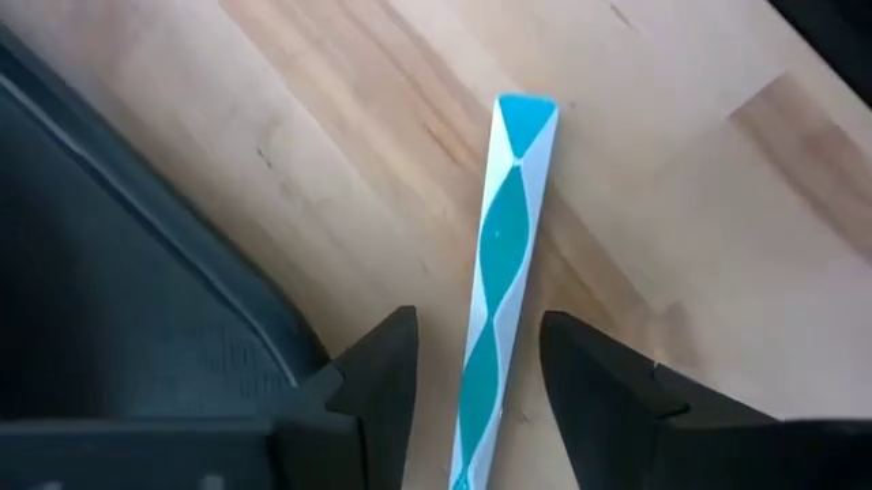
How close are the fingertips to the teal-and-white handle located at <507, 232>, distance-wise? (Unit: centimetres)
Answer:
2.6 centimetres
